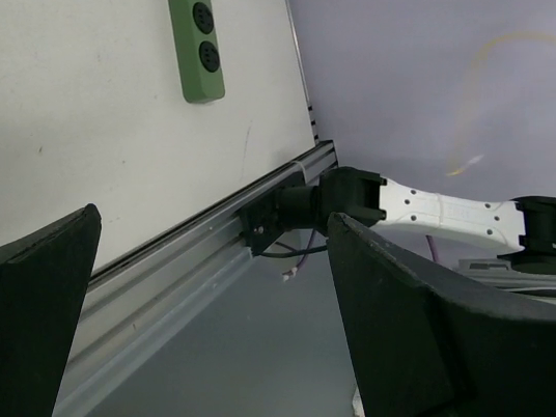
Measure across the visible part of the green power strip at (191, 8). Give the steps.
Physical size: about 4.9 cm
Endpoints: (171, 12), (211, 6)
Apparent size = sqrt((211 - 171)^2 + (12 - 6)^2) = 40 px
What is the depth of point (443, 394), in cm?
7.0
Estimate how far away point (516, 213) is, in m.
0.514
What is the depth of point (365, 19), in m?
0.746
